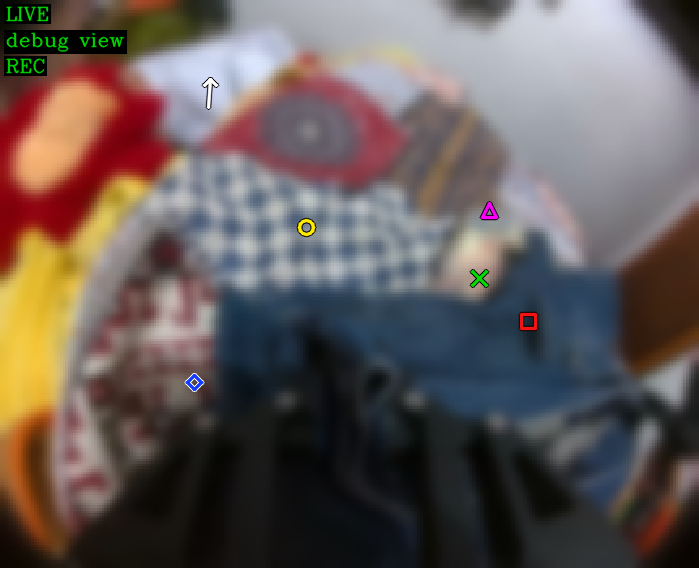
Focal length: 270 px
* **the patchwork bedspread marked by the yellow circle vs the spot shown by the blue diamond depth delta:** 40 mm.
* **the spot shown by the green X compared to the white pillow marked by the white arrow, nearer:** The spot shown by the green X.
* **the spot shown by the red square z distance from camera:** 160 mm.
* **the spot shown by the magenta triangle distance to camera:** 232 mm.
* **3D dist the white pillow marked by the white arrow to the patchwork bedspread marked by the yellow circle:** 450 mm.
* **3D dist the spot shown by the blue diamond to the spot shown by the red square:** 215 mm.
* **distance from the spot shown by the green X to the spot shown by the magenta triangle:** 83 mm.
